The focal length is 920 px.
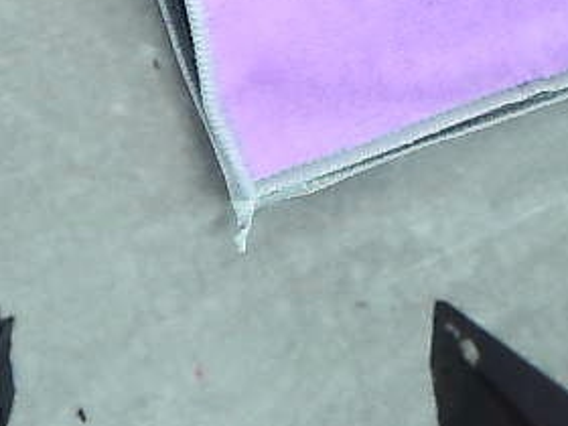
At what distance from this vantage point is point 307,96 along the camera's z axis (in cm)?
33.4

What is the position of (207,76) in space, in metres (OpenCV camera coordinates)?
(-0.026, -0.047, 0.315)

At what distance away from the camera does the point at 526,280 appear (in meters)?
0.396

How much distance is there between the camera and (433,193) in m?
0.376

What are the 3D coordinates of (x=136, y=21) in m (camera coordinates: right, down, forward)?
(-0.053, -0.069, 0.323)

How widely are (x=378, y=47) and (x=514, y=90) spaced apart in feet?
0.202

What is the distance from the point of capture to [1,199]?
30.9 centimetres

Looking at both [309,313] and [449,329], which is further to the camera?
[309,313]

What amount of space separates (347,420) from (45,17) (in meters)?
0.190

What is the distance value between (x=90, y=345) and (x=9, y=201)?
0.058 metres

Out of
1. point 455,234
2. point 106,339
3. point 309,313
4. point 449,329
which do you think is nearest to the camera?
point 449,329

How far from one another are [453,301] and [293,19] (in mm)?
133

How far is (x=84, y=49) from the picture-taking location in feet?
1.038

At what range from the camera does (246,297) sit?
0.347 meters

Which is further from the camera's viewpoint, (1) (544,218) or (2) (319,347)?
(1) (544,218)

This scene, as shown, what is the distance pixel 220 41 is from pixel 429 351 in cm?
15.2

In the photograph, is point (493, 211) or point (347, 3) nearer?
point (347, 3)

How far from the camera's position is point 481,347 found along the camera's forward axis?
11.6 centimetres

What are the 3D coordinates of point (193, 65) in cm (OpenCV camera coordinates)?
(-3.2, -5.3, 32.7)

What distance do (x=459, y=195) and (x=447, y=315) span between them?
25.7 cm

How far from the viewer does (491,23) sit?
371 mm

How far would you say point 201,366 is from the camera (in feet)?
1.120

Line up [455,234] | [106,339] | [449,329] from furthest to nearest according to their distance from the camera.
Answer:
[455,234] > [106,339] > [449,329]
